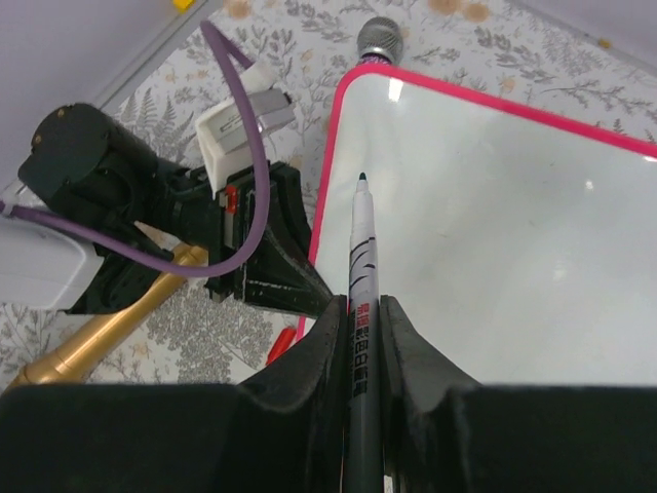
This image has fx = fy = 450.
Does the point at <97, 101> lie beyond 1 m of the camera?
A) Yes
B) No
B)
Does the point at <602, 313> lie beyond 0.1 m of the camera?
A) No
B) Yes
B)
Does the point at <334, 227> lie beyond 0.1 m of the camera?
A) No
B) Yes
B)
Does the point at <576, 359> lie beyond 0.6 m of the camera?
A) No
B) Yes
A)
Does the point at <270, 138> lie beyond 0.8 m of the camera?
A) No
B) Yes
A)
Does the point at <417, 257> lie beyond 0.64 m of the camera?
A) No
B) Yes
A)
